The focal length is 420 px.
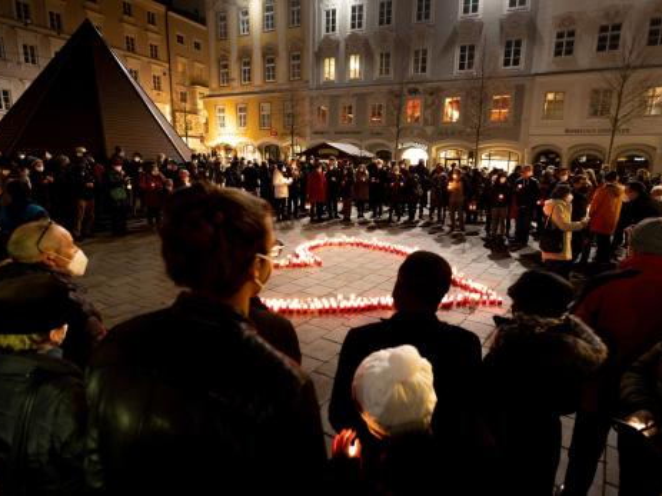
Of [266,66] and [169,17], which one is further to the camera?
[169,17]

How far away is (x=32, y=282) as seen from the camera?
5.33ft

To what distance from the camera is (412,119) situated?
88.3 ft

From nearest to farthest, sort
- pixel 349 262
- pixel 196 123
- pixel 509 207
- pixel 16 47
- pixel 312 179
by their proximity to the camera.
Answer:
pixel 349 262 → pixel 509 207 → pixel 312 179 → pixel 16 47 → pixel 196 123

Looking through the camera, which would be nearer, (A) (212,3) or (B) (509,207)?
(B) (509,207)

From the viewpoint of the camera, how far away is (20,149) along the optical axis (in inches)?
522

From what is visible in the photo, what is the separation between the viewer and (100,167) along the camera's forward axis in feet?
36.7

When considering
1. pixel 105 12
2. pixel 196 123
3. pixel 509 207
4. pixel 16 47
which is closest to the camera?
pixel 509 207

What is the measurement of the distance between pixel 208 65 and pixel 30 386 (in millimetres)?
48700

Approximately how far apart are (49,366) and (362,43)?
30296 mm

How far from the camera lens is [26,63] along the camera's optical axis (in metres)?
30.2

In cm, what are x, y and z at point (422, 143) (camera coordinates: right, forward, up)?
(603, 2669, 681)

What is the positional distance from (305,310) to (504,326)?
3973mm

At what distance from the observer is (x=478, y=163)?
968 inches

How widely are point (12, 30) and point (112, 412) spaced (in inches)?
1472

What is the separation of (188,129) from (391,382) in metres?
42.9

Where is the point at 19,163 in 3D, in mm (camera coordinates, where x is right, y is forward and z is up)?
(-7744, 11360, 2119)

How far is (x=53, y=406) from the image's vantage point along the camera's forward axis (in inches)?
59.1

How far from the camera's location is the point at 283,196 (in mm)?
12935

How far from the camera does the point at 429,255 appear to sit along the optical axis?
1.86 metres

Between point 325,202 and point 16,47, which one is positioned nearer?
point 325,202

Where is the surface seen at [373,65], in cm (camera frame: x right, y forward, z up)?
(298, 2793, 1234)

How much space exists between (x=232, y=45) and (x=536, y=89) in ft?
80.9
